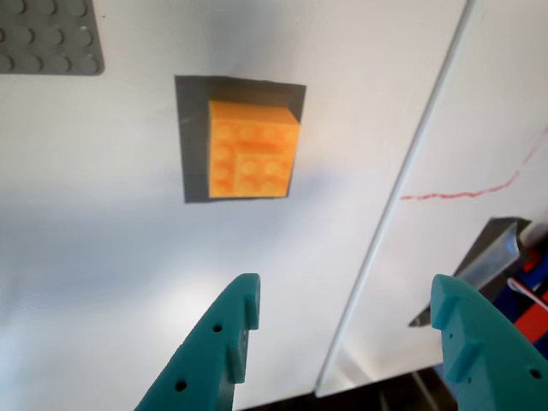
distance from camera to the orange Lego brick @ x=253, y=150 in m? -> 0.088 metres.
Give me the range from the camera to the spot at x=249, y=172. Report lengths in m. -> 0.091 metres.
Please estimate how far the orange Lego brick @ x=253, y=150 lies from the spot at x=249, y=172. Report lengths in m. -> 0.007 metres.
